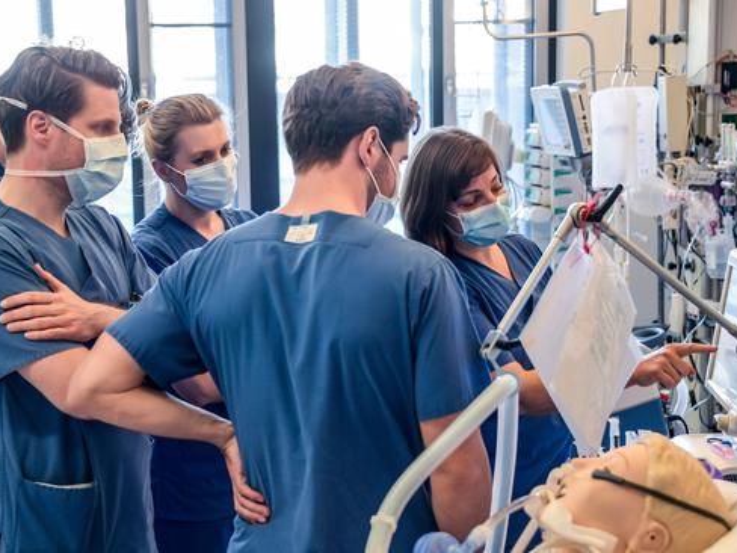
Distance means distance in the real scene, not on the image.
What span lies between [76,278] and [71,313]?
0.52 feet

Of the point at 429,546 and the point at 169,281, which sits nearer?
the point at 429,546

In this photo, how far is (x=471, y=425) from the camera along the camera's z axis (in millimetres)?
1110

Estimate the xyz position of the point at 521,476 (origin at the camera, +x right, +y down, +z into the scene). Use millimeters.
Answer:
(287, 375, 2051)

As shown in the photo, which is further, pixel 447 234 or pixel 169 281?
pixel 447 234

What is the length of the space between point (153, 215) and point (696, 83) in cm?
237

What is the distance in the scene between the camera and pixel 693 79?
159 inches

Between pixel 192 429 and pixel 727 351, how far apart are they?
100 cm

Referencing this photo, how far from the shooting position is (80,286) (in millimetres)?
1896

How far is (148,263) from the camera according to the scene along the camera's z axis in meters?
2.31

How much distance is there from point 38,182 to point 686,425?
97.1 inches

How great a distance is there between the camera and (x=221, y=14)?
15.4ft

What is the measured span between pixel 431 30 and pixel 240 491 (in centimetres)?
367

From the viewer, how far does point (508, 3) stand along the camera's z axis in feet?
16.4

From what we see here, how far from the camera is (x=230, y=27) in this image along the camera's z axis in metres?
4.67

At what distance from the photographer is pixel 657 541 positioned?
123 cm

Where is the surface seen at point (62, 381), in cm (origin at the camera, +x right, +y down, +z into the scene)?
(-46, 16, 167)

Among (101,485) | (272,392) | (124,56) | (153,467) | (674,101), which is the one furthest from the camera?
(124,56)

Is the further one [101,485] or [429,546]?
[101,485]

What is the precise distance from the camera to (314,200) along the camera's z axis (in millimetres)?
1514

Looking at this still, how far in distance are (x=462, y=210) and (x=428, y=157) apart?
13 cm

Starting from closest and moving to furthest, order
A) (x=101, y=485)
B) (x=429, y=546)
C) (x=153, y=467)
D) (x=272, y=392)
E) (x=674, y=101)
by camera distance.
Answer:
(x=429, y=546)
(x=272, y=392)
(x=101, y=485)
(x=153, y=467)
(x=674, y=101)

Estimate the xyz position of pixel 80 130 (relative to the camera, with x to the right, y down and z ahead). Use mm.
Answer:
(-487, -247, 1869)
